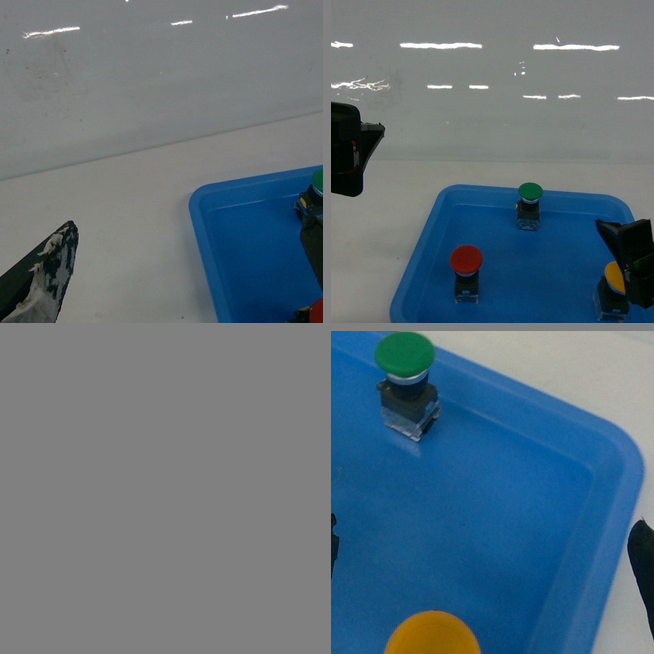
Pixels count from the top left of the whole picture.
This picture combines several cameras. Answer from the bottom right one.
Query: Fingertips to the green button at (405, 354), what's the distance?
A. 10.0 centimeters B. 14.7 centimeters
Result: B
